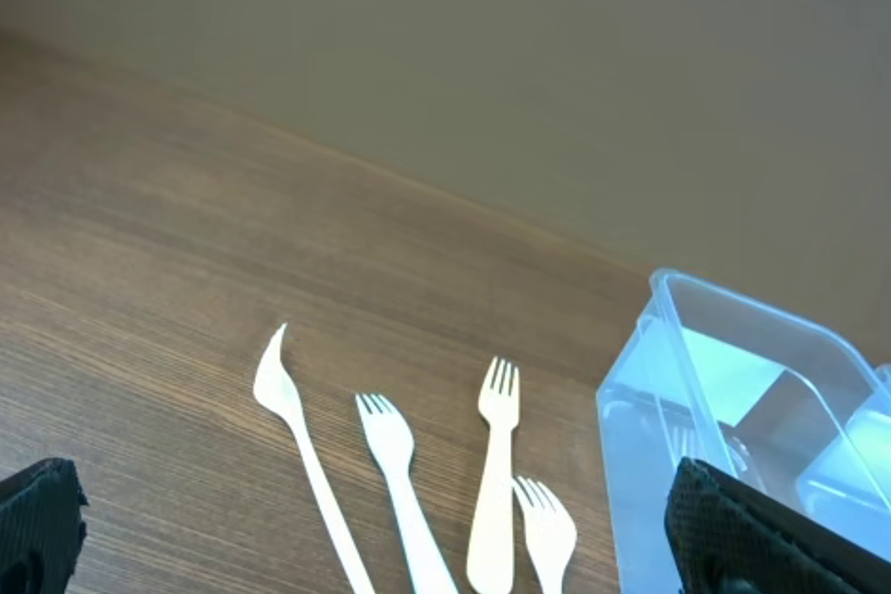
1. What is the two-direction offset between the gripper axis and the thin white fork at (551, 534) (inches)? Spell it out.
Three inches to the right, then seven inches down
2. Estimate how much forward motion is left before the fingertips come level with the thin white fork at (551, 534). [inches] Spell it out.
Five inches
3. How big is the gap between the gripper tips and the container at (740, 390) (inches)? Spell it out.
Fifteen inches
